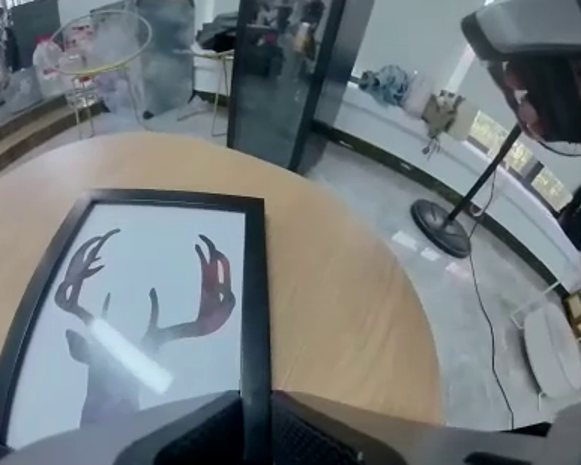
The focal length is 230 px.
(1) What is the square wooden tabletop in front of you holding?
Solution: The tabletop is round; it holds a framed picture.
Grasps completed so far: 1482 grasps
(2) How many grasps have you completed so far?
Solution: I have completed 1482 grasps so far.
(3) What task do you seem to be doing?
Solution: Gripping or moving a picture frame.
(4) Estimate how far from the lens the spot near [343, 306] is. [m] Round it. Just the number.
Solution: 0.15
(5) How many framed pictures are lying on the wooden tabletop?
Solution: There is one framed picture on the tabletop.
